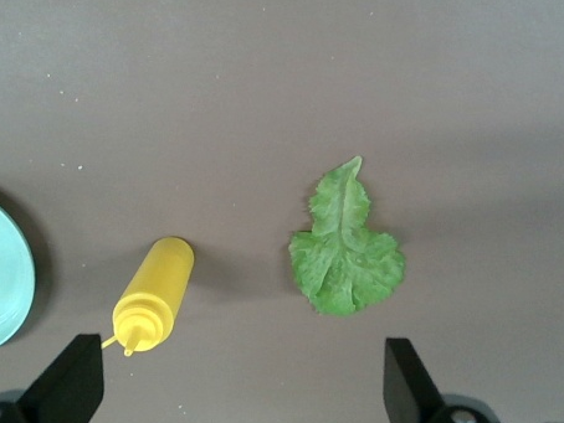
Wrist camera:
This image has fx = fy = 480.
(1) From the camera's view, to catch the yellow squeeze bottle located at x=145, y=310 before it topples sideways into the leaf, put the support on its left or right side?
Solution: right
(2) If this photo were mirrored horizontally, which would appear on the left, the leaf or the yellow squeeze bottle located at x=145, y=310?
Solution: the leaf
